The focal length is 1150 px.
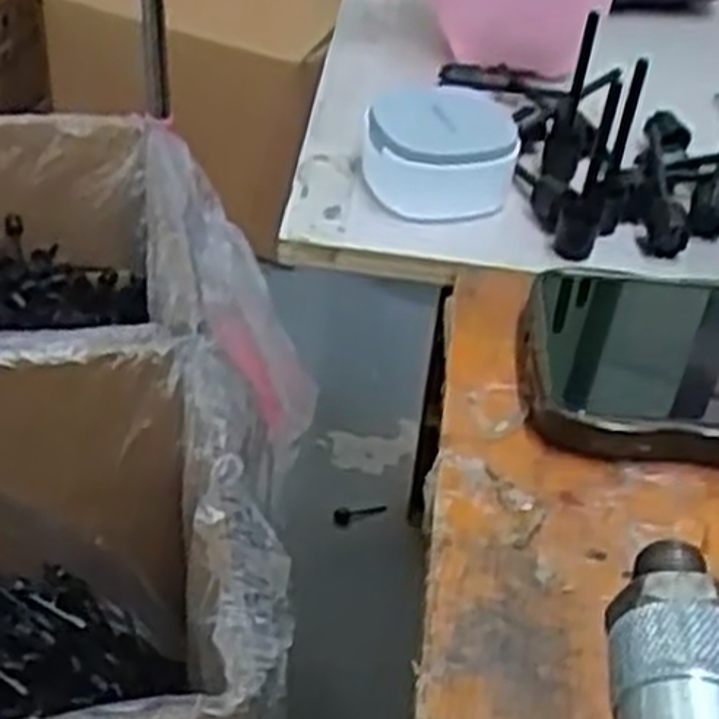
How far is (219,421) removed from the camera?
0.717 meters

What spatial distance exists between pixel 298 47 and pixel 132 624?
0.849 metres

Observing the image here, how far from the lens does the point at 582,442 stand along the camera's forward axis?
33.2 centimetres

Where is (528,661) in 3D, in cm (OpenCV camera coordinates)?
(4.2, 7.4, 27.9)

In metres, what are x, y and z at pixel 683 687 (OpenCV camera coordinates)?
(0.054, 0.055, 0.189)

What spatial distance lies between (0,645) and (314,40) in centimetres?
92.3

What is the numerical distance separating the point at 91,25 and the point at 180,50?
0.118 m

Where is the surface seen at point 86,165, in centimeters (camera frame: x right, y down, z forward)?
(-23.7, -16.6, 101.9)

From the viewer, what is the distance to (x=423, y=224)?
0.433 metres

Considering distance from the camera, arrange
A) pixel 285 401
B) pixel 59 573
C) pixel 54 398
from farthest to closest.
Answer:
pixel 285 401 → pixel 59 573 → pixel 54 398

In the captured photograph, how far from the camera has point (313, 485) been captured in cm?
131.1

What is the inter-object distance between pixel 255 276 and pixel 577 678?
2.628 feet

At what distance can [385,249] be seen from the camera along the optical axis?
42.1cm

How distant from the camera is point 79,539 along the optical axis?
33.12 inches

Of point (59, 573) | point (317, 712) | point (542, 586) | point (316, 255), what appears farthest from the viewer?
point (317, 712)

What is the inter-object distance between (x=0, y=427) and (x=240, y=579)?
0.252m

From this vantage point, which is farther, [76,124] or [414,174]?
[76,124]

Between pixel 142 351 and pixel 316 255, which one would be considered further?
pixel 142 351

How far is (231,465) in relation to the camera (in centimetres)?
68.1

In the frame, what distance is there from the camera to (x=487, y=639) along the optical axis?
0.930ft

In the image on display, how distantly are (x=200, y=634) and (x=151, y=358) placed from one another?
216 mm

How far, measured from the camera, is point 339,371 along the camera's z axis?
1452 mm

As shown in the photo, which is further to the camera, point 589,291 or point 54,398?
point 54,398
